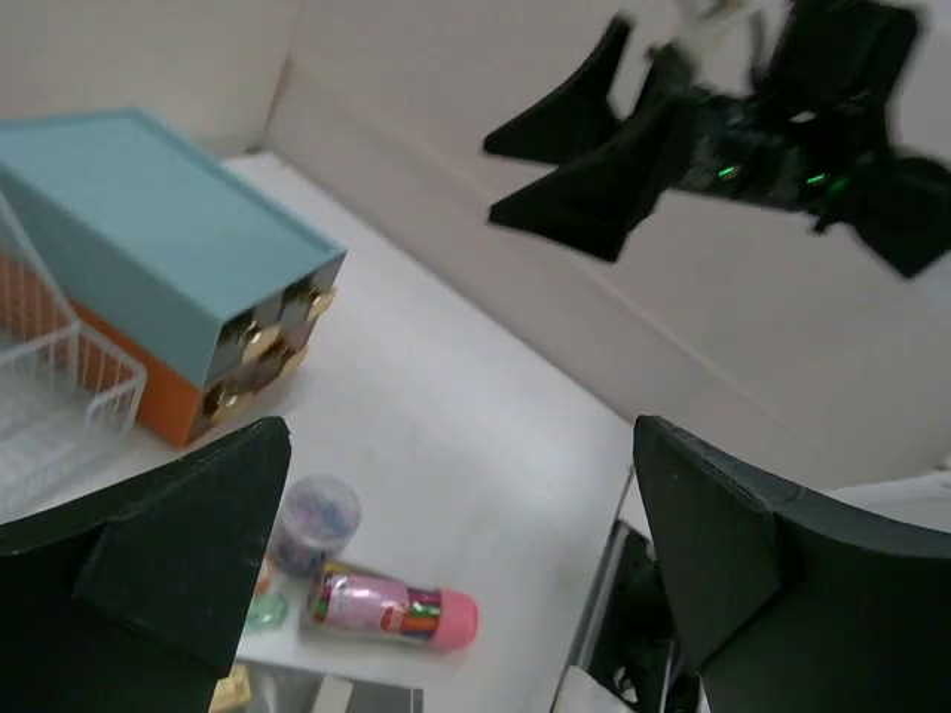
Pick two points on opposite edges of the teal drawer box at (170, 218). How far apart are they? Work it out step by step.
Real size ≈ 26.4 cm
Endpoints: (107, 113), (270, 382)
Size in pixels = sqrt((270 - 107)^2 + (382 - 113)^2) = 315 px
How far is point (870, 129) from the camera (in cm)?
31.7
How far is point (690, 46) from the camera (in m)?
0.320
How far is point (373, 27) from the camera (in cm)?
76.3
